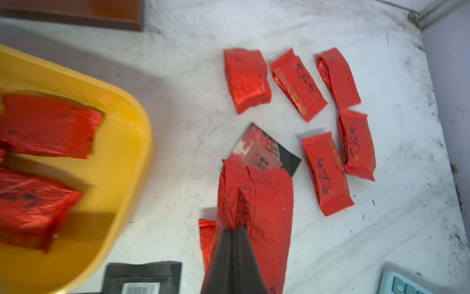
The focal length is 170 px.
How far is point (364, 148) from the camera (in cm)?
25.4
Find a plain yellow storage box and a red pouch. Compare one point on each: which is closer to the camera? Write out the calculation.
Plain yellow storage box: at (108, 176), depth ~ 19.1 cm
Red pouch: at (327, 168), depth ~ 24.1 cm
Comparison: 19.1 < 24.1
Answer: plain yellow storage box
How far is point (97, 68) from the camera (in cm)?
21.7
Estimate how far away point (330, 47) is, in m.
0.311
